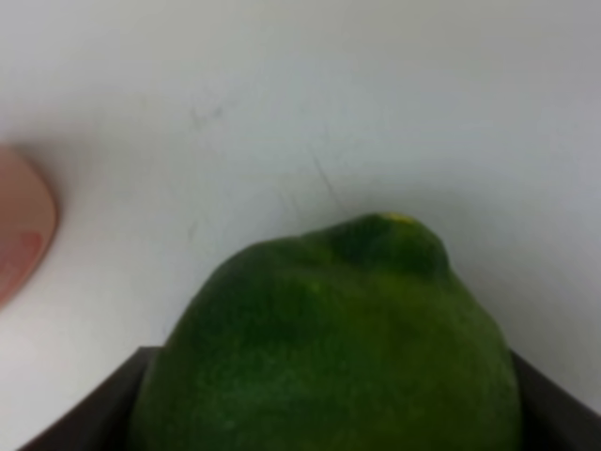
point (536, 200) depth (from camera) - 11 centimeters
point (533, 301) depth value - 12 centimeters
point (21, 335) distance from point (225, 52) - 8 centimeters
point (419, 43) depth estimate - 12 centimeters
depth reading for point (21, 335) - 13 centimeters
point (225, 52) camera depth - 12 centimeters
